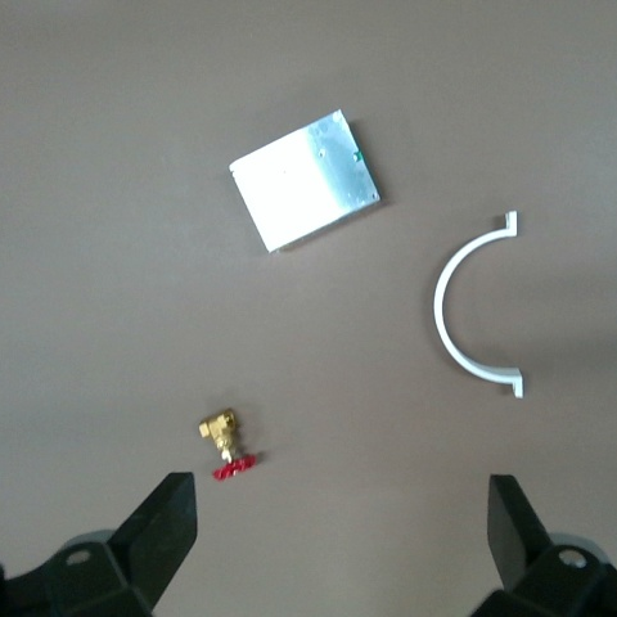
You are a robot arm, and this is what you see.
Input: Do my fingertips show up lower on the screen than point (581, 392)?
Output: yes
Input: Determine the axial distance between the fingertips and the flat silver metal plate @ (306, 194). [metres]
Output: 0.367
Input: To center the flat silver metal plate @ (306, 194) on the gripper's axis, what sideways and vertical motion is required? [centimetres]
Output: 5.9 to the left; 15.4 up
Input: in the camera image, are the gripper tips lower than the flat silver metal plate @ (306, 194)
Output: yes
